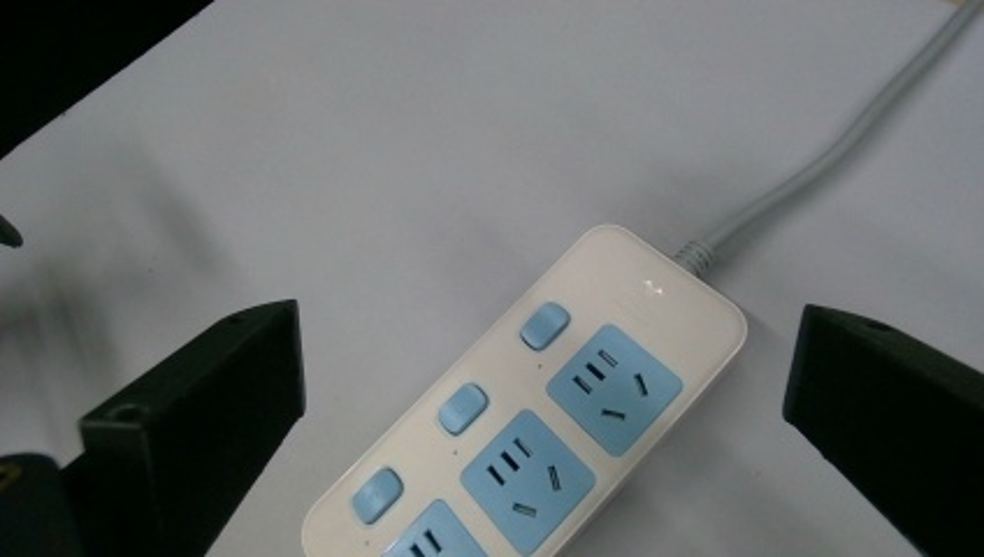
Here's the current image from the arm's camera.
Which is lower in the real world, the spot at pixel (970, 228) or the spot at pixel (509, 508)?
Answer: The spot at pixel (970, 228)
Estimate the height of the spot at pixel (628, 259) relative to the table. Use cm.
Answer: 2.9 centimetres
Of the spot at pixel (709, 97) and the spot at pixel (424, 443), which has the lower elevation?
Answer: The spot at pixel (709, 97)
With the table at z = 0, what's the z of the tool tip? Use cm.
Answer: 10.3 centimetres
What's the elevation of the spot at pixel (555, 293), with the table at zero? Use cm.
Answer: 2.9 centimetres
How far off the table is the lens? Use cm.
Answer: 20.6 centimetres
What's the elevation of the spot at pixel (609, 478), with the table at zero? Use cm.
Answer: 2.9 centimetres
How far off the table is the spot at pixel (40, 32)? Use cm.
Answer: 2.0 centimetres
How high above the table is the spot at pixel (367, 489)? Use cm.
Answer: 3.2 centimetres
